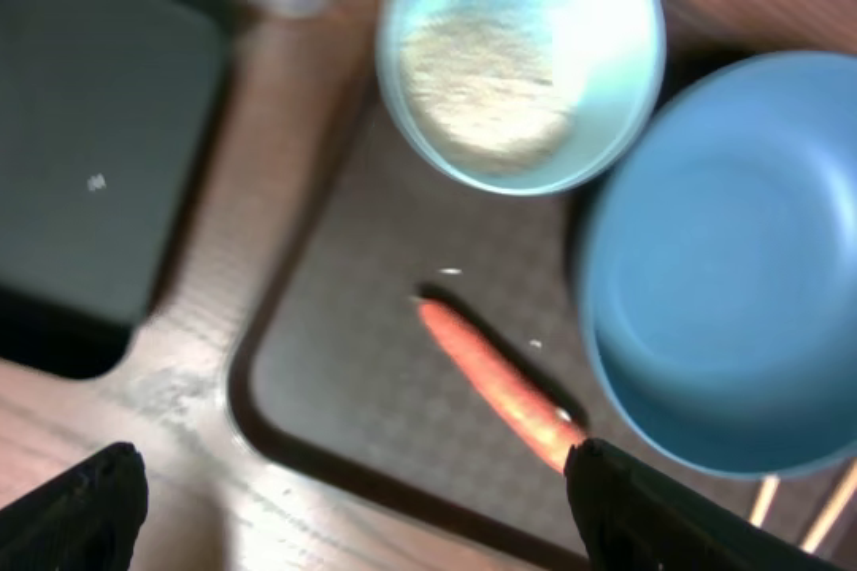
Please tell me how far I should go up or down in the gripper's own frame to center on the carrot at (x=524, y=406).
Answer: The up/down move of the end effector in its own frame that lines it up with the carrot at (x=524, y=406) is 9.9 cm down.
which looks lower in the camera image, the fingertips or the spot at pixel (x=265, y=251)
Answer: In the camera image, the fingertips appear lower than the spot at pixel (x=265, y=251).
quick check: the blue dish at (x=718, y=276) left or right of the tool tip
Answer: Horizontally, the blue dish at (x=718, y=276) is offset from the gripper to the right.
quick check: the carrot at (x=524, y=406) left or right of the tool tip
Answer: Horizontally, the carrot at (x=524, y=406) is offset from the gripper to the right.
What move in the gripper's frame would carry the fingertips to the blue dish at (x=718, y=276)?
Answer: Using the gripper's own axes, the move from the fingertips to the blue dish at (x=718, y=276) is 20.5 cm right, 4.9 cm down and 18.9 cm forward.
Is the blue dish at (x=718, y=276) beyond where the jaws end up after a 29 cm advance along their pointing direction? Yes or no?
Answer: No.
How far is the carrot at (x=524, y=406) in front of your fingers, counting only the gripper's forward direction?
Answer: The fingertips would come level with the carrot at (x=524, y=406) after a forward move of 13.8 cm.
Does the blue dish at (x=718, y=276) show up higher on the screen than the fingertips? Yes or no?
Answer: Yes.
